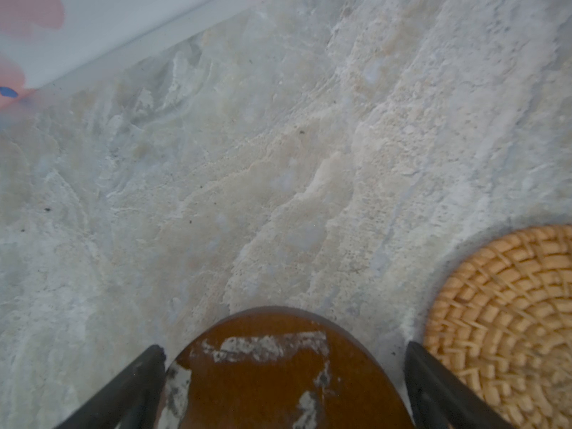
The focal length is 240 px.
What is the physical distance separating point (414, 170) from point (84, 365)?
177 mm

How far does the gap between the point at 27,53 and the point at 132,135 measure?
85 millimetres

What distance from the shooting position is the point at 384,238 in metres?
0.10

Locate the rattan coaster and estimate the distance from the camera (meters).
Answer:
[536, 326], 0.092 meters

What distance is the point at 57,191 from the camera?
12.5 cm

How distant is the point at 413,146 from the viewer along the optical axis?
108 millimetres

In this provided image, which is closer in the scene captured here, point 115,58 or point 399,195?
point 399,195

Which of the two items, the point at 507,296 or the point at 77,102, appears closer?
the point at 507,296

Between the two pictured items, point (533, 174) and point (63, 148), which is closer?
point (533, 174)

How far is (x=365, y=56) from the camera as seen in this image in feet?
0.38

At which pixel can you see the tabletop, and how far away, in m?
(239, 167), 0.116 m

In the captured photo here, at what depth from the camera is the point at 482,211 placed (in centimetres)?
10.2

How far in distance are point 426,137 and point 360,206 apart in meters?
0.04

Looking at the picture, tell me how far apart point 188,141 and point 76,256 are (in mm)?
79

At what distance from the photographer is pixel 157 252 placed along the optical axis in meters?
0.12

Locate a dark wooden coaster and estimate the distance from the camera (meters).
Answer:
(268, 386), 0.080 meters

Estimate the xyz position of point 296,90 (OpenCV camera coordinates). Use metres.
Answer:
(0.005, -0.055, 0.117)

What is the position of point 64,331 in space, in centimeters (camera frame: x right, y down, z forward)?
(-11.1, 5.4, 11.5)

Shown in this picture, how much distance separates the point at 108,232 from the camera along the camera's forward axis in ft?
0.39

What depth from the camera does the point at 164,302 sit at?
11.2 cm
